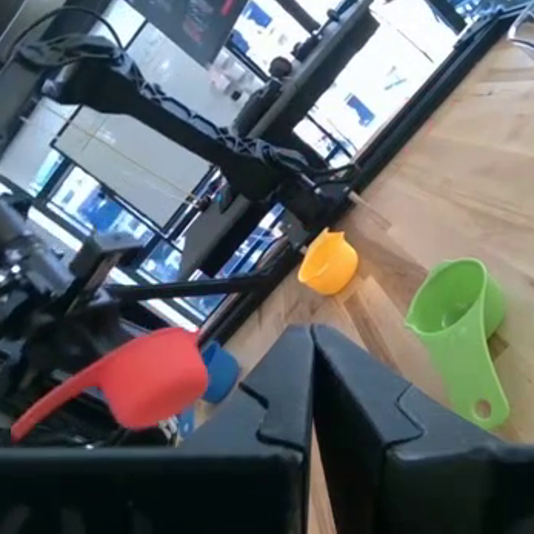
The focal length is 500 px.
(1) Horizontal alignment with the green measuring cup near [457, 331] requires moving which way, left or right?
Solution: right
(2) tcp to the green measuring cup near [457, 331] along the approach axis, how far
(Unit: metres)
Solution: 0.188
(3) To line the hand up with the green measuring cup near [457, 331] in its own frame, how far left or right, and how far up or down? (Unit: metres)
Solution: right 0.110 and down 0.100
